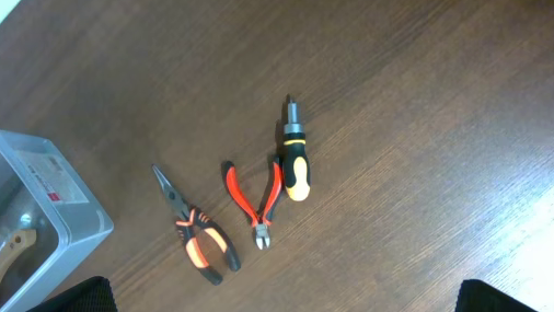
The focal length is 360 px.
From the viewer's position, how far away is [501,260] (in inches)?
14.47

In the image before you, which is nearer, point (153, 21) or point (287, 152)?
point (287, 152)

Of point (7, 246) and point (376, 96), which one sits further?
point (7, 246)

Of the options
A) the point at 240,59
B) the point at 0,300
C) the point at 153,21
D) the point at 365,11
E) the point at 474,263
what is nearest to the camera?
the point at 474,263

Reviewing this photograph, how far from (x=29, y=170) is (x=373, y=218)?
38.5 centimetres

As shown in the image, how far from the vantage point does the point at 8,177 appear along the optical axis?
49.7cm

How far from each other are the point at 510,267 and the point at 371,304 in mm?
152

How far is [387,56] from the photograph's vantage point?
40.3cm

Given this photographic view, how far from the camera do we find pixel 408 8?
40.0cm

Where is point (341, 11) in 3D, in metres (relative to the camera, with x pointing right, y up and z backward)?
(0.075, 0.168, -0.417)

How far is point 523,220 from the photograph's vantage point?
365 mm

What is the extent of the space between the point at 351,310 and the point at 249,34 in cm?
34.9

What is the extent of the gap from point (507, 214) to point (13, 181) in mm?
631

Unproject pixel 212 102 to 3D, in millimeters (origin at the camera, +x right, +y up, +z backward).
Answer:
(-79, 66, -446)

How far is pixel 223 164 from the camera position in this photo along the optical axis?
440 millimetres

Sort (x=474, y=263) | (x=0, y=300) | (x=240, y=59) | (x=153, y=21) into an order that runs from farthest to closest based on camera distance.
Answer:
(x=0, y=300)
(x=153, y=21)
(x=240, y=59)
(x=474, y=263)

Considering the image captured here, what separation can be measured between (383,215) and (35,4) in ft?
1.810

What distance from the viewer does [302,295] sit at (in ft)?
1.352

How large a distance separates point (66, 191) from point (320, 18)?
36.5cm

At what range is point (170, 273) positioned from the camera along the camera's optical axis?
0.450 meters

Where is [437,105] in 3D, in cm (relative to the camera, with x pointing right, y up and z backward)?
(17.7, 5.5, -38.9)

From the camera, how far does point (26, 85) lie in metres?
0.509

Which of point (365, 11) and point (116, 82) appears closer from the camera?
point (365, 11)
